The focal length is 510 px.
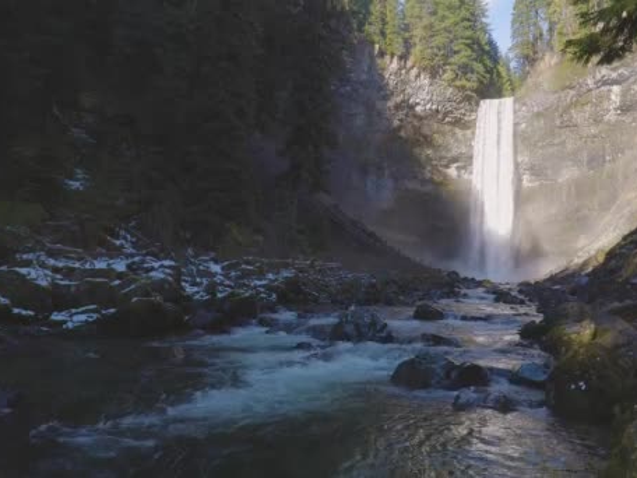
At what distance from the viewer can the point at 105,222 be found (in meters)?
15.6

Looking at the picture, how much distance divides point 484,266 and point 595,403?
4151 cm

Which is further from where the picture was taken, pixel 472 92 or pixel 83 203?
pixel 472 92

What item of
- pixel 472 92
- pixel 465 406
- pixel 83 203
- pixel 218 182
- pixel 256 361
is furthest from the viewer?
pixel 472 92

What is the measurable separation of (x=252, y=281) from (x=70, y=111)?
9432mm

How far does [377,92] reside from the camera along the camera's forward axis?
43.7 meters

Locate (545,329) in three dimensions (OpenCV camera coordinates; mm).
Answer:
(4608, 1829, 10130)

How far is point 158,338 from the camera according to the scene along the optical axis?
10659 mm

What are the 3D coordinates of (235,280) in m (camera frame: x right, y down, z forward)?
(-2.76, 1.37, 17.12)

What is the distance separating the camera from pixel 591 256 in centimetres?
2723

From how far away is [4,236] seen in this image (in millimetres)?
12732

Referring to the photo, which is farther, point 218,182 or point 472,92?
point 472,92

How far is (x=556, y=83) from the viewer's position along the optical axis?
40.3 m

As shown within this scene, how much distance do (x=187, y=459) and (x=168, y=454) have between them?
0.72 feet

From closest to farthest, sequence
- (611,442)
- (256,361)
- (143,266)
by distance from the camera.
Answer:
(611,442), (256,361), (143,266)

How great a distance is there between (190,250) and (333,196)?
2633cm

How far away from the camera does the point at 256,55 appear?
22.1 metres

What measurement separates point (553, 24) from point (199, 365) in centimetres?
5471

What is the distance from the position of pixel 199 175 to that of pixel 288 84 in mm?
8666

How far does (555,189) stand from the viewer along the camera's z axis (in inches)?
1620

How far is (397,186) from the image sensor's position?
45.7 m

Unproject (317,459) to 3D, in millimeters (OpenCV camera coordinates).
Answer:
(-4, 2013, 4666)
